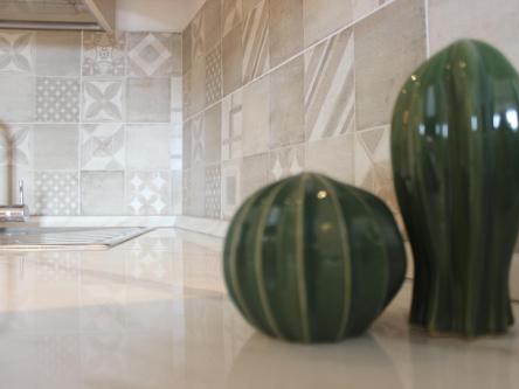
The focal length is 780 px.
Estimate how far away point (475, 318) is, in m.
0.809
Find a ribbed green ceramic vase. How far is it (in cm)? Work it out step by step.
Location: (462, 185)
Opposite edges: (462, 334), (464, 40)
Apparent span = √((464 − 462)² + (334 − 40)²) = 294 px
Actual span ≈ 30.0 cm
Distance = focal length × actual span ÷ apparent span = 780 × 30.0 ÷ 294 = 79.6 cm
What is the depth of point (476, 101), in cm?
78.1
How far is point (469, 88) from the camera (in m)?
0.784
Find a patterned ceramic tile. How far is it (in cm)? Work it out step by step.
Location: (330, 88)
Opposite edges: (325, 137), (336, 35)
Apparent span = √((336 − 325)² + (137 − 35)²) = 103 px
Actual span ≈ 18.3 cm
Distance = focal length × actual span ÷ apparent span = 780 × 18.3 ÷ 103 = 138.6 cm
